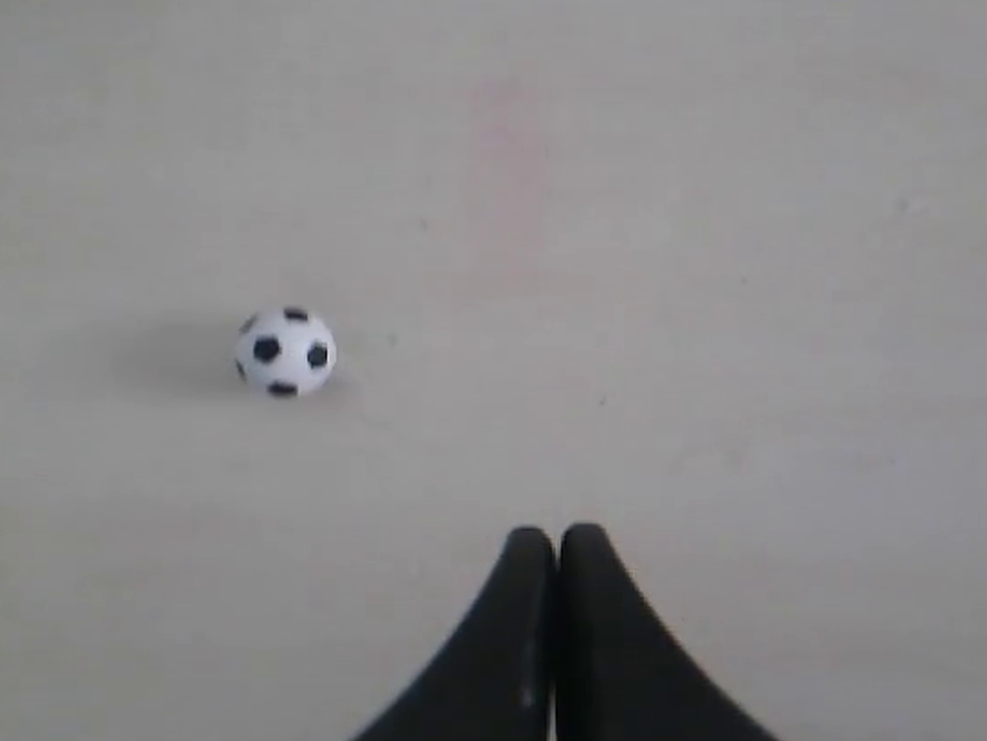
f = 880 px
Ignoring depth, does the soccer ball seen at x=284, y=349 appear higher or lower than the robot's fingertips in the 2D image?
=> higher
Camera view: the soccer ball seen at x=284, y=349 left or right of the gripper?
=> left
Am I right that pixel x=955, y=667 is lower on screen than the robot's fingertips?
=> yes
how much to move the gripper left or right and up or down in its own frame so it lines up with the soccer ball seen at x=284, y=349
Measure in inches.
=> left by 3.8 / down by 1.5
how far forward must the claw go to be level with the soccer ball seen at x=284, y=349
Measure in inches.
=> 7.7
